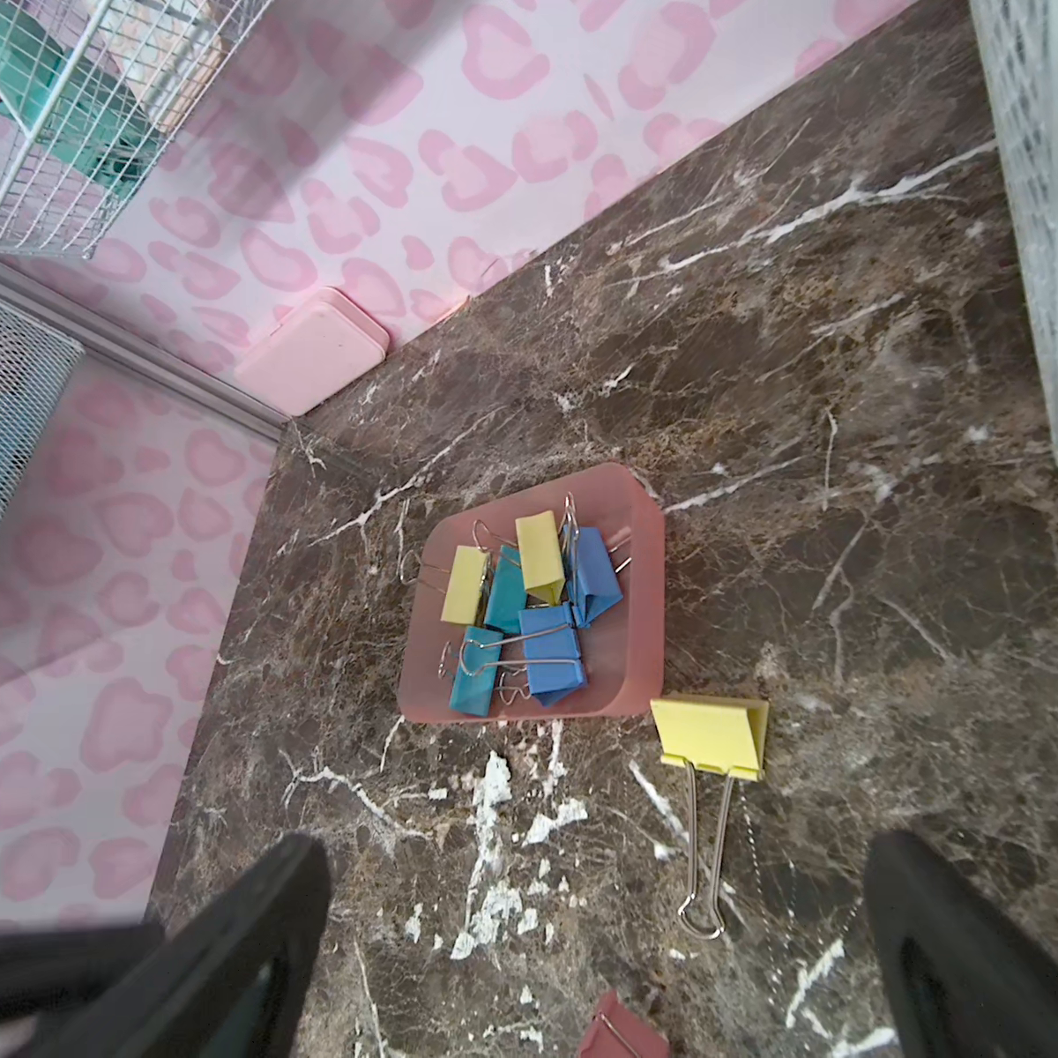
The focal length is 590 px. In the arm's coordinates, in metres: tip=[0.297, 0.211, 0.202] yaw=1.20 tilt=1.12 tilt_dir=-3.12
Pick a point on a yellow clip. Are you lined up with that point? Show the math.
Yellow clip: at (539, 534)
Where the gripper would land, going straight down: (902, 886)
Gap right in the picture ~ -0.160 m
Gap up in the picture ~ 0.180 m
Picture right, in the arm's axes = (cos(yaw), sin(yaw)) = (cos(1.20), sin(1.20)) = (0.362, 0.932)
Picture up, in the arm's axes = (-sin(yaw), cos(yaw)) = (-0.932, 0.362)
Move = gap right * picture right + gap up * picture up = -0.160 * (0.362, 0.932) + 0.180 * (-0.932, 0.362) = (-0.226, -0.084) m
Target = tip + move = (0.297, 0.211) + (-0.226, -0.084) = (0.071, 0.127) m
Distance to move = sqrt((-0.226)**2 + (-0.084)**2) = 0.241 m
Lined up (within 0.02 m)? 0.241 >= 0.02, so no
